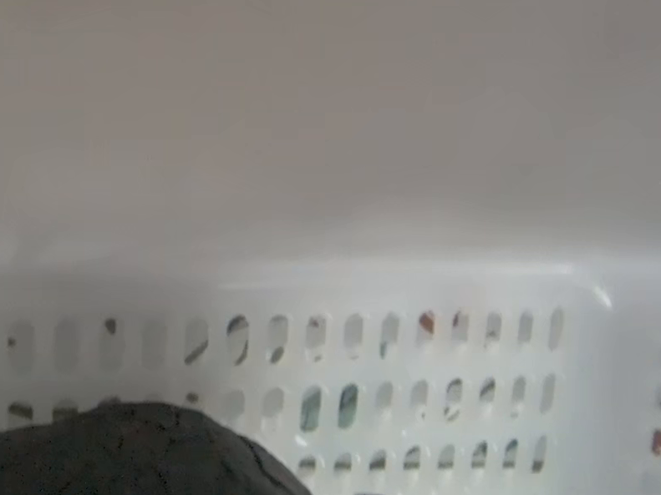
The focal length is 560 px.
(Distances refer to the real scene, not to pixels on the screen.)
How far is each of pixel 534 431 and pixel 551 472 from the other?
0.013 metres

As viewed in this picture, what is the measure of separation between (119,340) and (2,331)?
2.5cm

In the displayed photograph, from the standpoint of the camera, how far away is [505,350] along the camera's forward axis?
6.57 inches

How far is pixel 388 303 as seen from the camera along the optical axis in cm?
14.7

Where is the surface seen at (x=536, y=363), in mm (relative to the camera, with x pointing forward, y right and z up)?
(172, 47, -27)

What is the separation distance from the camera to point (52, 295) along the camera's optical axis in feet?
0.346

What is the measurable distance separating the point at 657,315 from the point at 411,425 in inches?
2.34

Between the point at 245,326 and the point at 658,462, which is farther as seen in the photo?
the point at 658,462

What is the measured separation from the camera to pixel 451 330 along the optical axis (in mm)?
158

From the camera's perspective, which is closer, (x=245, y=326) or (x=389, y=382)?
(x=245, y=326)

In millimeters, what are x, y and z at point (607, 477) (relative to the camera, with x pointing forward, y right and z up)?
(178, 63, -53)

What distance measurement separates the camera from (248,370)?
13.3 centimetres

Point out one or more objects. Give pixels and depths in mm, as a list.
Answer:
- white perforated basket [595, 371]: 176 mm

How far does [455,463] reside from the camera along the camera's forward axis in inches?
6.57

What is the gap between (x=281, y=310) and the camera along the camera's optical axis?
0.133 metres

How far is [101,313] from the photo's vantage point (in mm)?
112

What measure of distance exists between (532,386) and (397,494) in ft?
0.142
